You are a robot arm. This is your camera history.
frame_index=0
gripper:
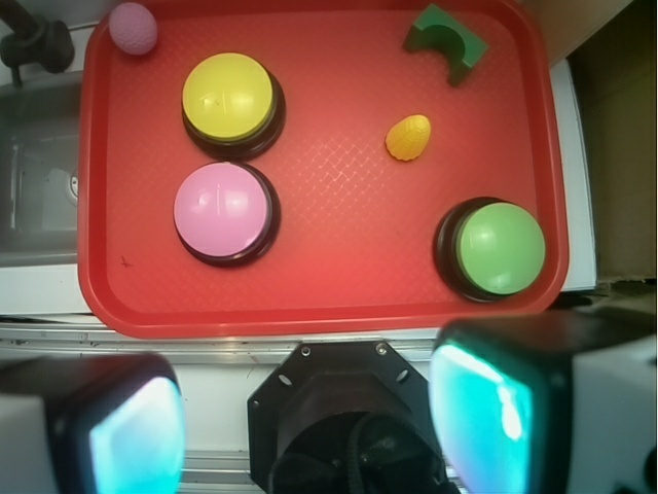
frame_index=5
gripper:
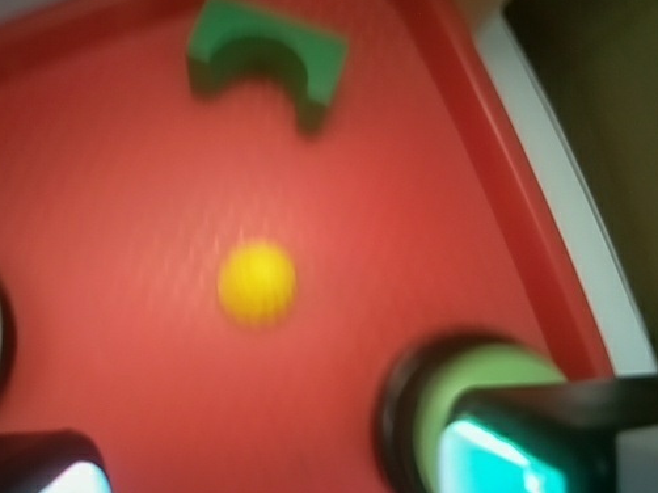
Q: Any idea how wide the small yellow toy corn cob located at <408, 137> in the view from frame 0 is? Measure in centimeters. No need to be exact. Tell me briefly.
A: Roughly 4 cm.
